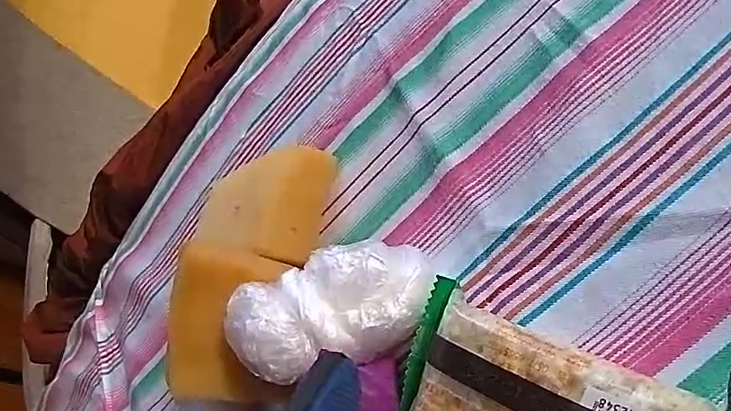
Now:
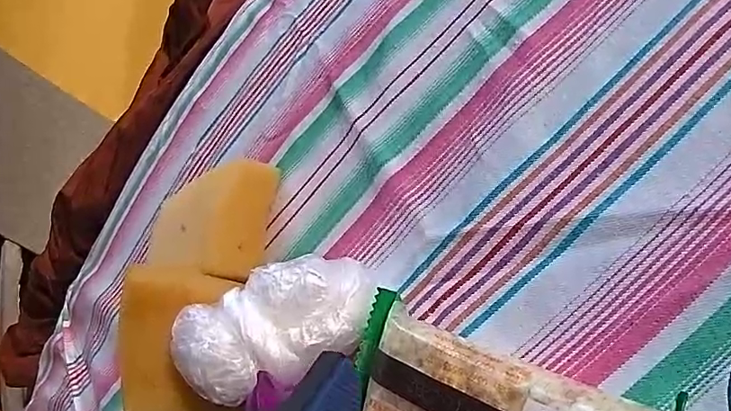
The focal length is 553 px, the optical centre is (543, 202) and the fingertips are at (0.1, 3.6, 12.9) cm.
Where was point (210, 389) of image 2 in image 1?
[263, 367]
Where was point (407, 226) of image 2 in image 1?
[467, 217]
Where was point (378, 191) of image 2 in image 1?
[437, 182]
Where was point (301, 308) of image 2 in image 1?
[361, 290]
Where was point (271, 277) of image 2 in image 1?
[333, 259]
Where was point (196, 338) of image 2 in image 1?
[252, 315]
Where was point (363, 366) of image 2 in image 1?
[419, 351]
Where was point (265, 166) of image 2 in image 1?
[322, 153]
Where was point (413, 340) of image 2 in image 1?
[473, 326]
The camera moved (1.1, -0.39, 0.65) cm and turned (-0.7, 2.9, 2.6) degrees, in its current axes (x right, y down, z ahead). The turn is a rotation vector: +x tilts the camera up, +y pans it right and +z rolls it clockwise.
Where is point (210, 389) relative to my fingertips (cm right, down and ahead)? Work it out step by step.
In image 1: (263, 367)
Lens distortion: too large to triangulate
Depth by eye ≈ 15.1 cm
Right of the camera ≈ -11.0 cm
Down from the camera ≈ 6.2 cm
From the fingertips = (right, down, depth) - fingertips = (-11.0, 6.2, 15.1) - (0.1, 3.6, 12.9) = (-11.1, 2.6, 2.2) cm
Between the fingers? no
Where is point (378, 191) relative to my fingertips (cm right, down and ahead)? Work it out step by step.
In image 1: (437, 182)
Lens distortion: too large to triangulate
Depth by eye ≈ 21.2 cm
Right of the camera ≈ -6.5 cm
Down from the camera ≈ -0.5 cm
From the fingertips = (right, down, depth) - fingertips = (-6.5, -0.5, 21.2) - (0.1, 3.6, 12.9) = (-6.6, -4.1, 8.3) cm
Between the fingers? no
